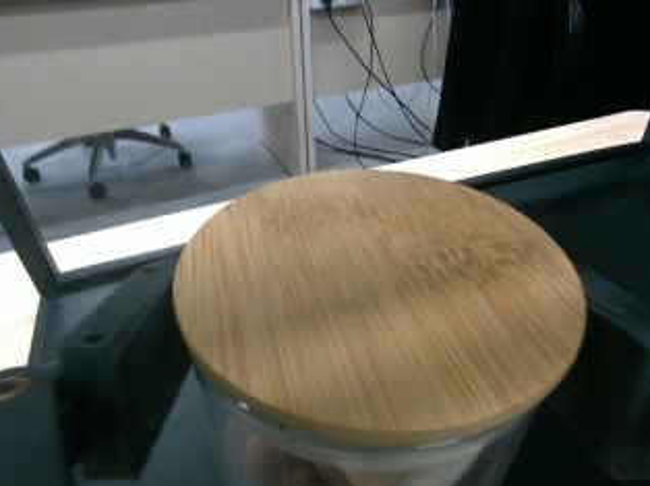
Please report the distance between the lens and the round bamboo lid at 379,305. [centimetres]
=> 5.9
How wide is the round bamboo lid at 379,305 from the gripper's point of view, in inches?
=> 2.1
